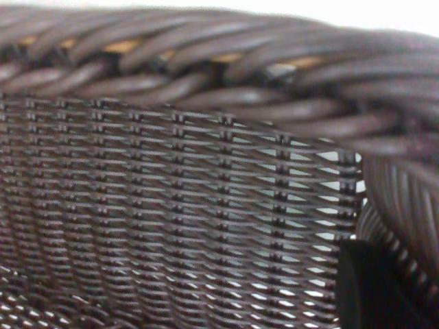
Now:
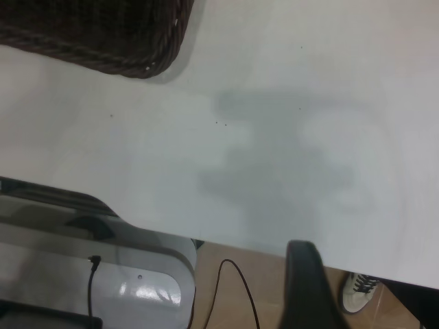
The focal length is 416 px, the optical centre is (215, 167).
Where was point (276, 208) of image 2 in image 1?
out of view
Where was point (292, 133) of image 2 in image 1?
out of view
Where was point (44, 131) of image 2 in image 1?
out of view
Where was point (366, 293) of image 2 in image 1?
out of view
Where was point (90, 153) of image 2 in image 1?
out of view
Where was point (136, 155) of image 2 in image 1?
out of view
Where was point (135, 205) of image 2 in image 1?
out of view
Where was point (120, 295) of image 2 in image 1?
out of view
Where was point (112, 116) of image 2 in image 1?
out of view
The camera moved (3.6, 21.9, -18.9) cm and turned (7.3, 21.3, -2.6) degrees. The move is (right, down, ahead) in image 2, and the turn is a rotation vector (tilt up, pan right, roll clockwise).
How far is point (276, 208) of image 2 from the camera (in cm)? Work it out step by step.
Match in image 1: out of view, so can't triangulate
Depth by eye ≈ 44.9 cm
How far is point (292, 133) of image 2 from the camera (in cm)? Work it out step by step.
Match in image 1: out of view, so can't triangulate
Depth by eye ≈ 43.8 cm
